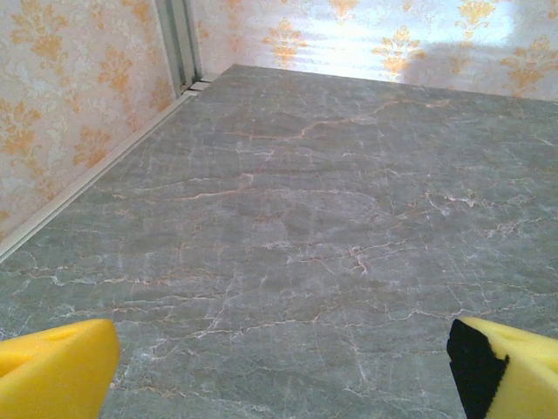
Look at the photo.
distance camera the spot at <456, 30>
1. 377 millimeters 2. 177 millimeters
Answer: 1
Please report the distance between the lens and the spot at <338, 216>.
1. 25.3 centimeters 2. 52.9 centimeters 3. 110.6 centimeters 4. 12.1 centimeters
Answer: 1
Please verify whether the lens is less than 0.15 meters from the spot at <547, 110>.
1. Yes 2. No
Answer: 2
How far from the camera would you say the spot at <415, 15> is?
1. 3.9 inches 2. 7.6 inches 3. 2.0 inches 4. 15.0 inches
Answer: 4
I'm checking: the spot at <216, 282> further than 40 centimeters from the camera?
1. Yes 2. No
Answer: 2
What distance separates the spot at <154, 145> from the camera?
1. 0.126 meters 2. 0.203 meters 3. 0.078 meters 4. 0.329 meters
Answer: 4
